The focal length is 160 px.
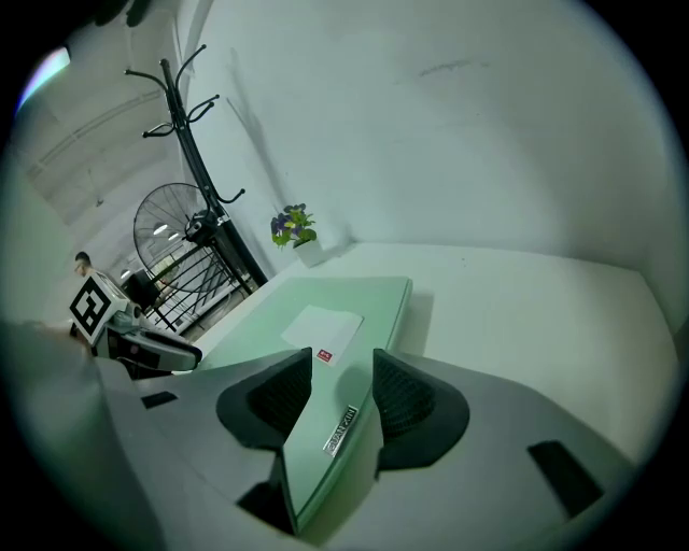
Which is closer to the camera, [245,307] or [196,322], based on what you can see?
[245,307]

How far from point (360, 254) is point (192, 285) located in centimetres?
392.7

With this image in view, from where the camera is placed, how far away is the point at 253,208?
2.541 feet

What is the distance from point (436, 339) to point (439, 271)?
0.121 metres

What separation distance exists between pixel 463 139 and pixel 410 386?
12.24 inches

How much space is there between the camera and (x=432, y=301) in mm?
199

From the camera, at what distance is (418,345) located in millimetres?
160

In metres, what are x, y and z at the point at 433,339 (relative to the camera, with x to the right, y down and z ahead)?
(0.099, 0.076, 0.159)

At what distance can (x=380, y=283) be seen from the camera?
0.194m

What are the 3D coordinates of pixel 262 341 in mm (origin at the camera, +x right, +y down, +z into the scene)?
(-87, 75, 155)

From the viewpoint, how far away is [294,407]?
0.248 ft

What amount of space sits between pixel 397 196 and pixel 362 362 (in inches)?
11.81

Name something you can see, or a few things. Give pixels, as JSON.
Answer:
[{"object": "coat stand", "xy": [199, 152]}, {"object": "fan", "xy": [173, 230]}, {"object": "little metal tag", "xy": [338, 429]}]

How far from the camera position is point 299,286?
259mm

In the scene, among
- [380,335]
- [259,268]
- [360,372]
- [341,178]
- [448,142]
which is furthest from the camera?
[259,268]

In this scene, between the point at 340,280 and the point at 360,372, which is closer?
the point at 360,372

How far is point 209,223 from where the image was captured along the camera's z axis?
0.763 metres

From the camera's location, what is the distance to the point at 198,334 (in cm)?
215.8
